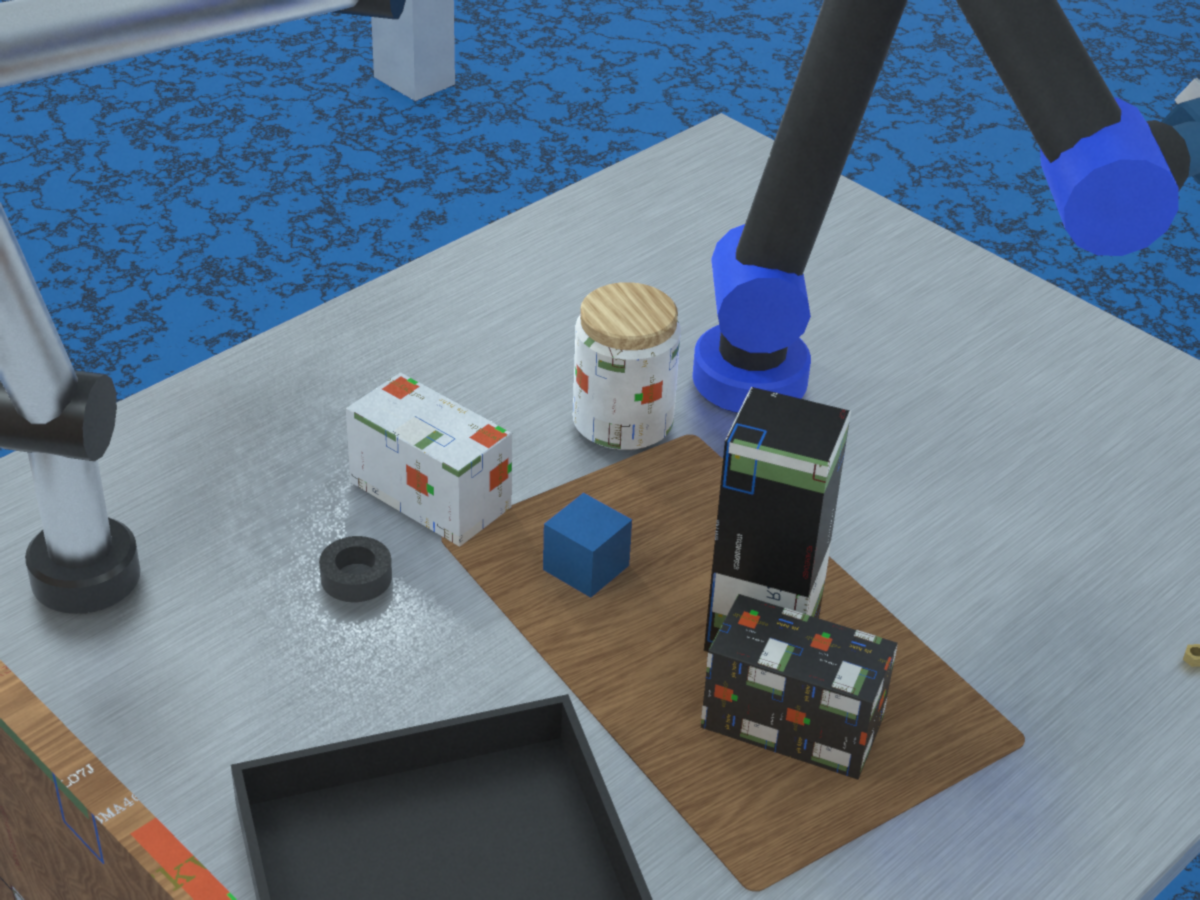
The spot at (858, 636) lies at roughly 134 cm from the camera.
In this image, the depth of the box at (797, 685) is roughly 131 cm.
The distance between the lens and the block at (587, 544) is 146 cm.
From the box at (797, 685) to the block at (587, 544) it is 22 cm.
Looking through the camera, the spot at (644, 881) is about 122 cm away.
